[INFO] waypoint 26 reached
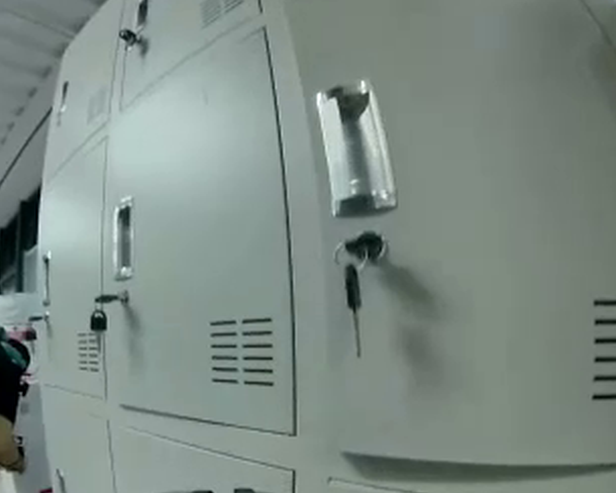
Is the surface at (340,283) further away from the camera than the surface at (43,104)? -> no
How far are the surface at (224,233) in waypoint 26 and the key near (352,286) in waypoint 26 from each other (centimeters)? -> 15.4
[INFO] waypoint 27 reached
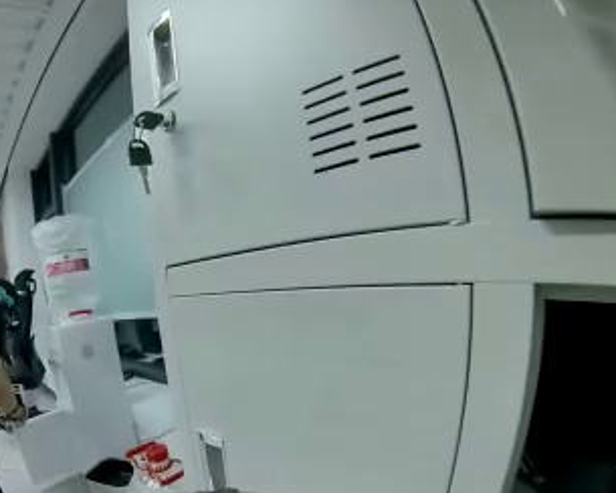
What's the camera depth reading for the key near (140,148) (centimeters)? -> 25.5
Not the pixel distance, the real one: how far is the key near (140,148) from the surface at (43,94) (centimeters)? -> 266.0
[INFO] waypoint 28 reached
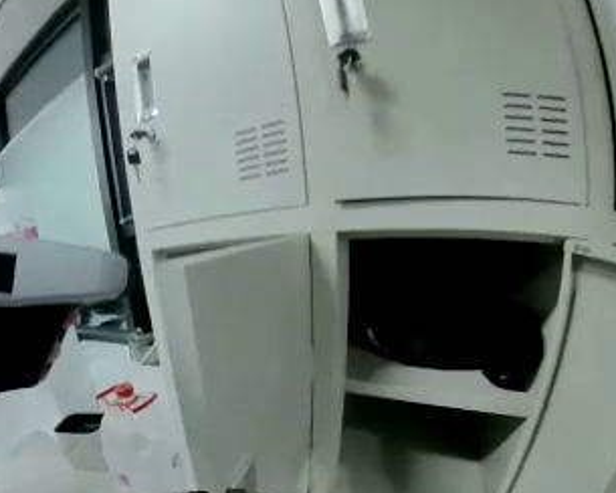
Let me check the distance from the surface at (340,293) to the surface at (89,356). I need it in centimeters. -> 168.4
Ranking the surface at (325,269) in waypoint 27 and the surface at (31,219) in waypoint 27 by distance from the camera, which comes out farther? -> surface at (31,219) in waypoint 27
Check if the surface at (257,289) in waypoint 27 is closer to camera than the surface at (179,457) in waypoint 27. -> yes
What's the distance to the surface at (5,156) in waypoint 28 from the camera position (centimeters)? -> 186.7
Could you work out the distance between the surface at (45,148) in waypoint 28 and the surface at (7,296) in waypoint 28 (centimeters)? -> 234.7
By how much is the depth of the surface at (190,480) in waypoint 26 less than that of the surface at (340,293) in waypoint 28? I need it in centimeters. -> 12.3
